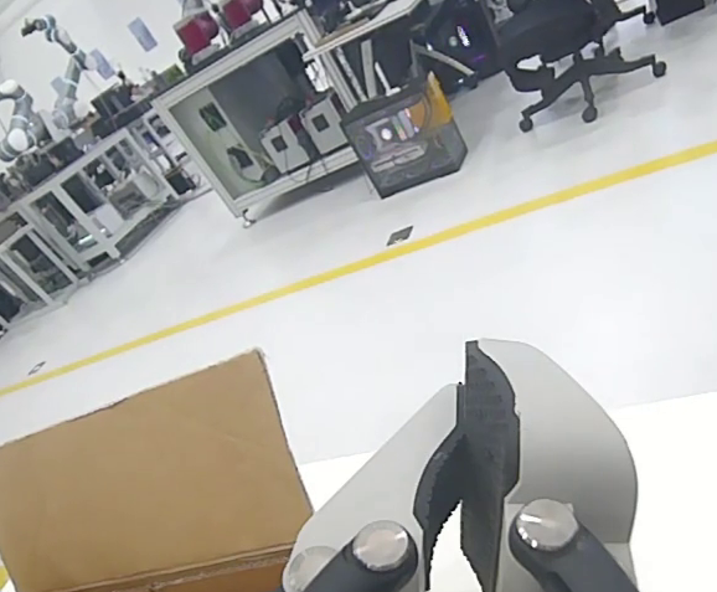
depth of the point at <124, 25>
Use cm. 617.0 centimetres or so.
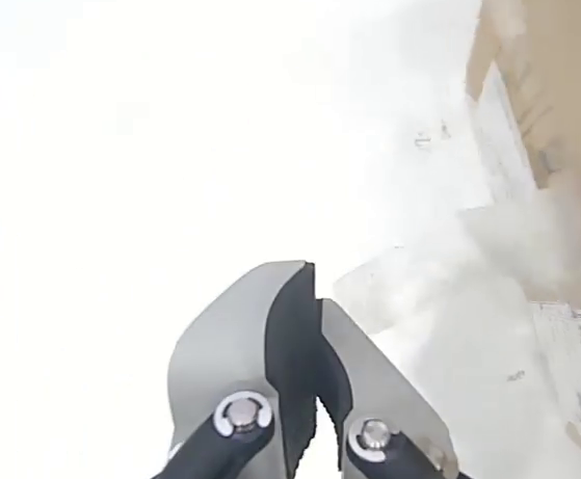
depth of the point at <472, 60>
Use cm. 27.4 centimetres or so.
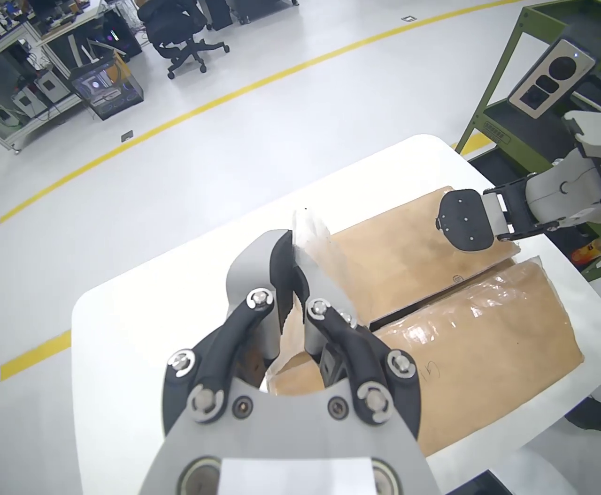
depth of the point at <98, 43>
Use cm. 194.6 centimetres or so.
